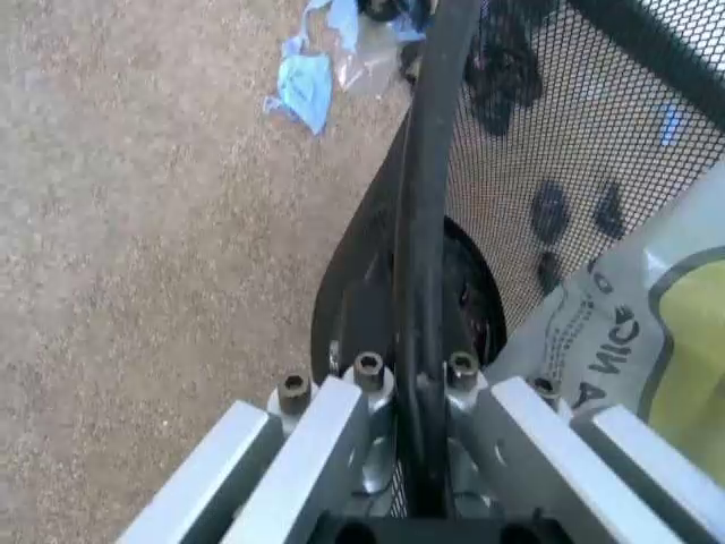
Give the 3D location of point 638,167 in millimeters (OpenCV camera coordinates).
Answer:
(390, -113, 519)

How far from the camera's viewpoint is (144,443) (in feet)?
1.025

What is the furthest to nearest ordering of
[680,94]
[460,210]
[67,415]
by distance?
[680,94]
[460,210]
[67,415]

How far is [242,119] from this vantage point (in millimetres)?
344

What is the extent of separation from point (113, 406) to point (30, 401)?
5.7cm

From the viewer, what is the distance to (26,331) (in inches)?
11.21

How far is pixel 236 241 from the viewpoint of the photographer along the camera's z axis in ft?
1.113

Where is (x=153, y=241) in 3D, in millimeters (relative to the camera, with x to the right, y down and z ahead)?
(-180, -20, 315)

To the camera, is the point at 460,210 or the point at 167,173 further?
the point at 460,210

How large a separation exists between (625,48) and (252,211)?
1.700ft

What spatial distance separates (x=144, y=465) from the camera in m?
0.312

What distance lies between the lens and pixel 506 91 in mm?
437

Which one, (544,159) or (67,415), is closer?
(67,415)

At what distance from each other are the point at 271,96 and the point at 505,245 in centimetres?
29.7

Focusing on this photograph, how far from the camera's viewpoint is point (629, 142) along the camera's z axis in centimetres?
51.3

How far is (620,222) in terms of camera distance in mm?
507

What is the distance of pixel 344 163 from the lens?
37.9 cm

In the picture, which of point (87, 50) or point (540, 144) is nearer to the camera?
point (87, 50)

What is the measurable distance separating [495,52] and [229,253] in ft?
1.111

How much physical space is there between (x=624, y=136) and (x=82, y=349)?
65.9cm

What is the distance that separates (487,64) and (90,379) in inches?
18.04

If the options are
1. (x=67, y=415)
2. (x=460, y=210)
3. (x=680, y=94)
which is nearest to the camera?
(x=67, y=415)

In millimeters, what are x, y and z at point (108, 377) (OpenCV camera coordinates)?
(-211, 65, 303)
